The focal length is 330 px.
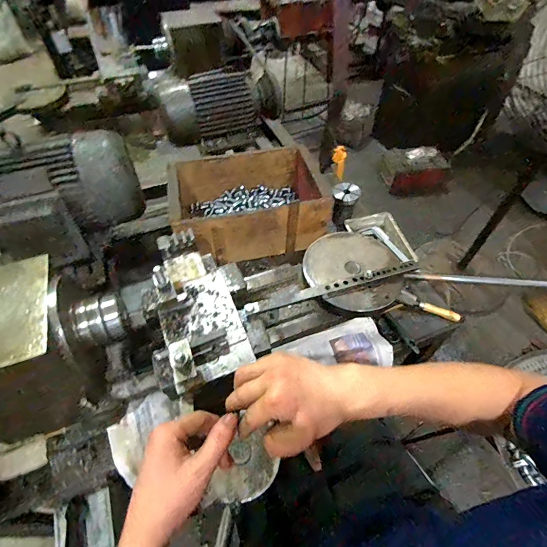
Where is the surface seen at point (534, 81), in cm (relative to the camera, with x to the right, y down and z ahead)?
(149.2, -110.0, 189.5)

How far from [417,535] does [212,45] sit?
141.6cm

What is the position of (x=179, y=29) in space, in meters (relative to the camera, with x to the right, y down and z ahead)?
(-0.314, -0.817, 1.113)

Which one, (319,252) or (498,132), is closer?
(319,252)

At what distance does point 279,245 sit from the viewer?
0.81 metres

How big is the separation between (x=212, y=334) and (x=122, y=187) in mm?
387

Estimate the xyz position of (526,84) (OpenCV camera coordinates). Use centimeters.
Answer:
(151.7, -113.4, 199.0)

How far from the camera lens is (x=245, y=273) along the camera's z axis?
2.650ft

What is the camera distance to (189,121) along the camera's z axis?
945 millimetres

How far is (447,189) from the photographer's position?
204.7 centimetres

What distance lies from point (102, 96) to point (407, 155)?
1768 mm

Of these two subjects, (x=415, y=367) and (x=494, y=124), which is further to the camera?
(x=494, y=124)

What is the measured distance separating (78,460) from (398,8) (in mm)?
2838

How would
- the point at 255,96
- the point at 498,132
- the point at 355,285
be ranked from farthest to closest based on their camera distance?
the point at 498,132
the point at 255,96
the point at 355,285

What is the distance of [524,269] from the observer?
1.68 metres

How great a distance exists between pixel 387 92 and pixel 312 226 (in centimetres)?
199.8

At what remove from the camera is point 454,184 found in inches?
79.24

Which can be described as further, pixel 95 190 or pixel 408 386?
pixel 95 190

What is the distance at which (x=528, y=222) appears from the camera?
1893mm

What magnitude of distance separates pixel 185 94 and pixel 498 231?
1883 millimetres

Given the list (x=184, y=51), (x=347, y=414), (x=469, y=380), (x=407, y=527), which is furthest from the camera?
(x=184, y=51)

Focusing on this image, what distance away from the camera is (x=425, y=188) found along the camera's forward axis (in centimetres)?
211.7

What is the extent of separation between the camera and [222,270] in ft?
2.08
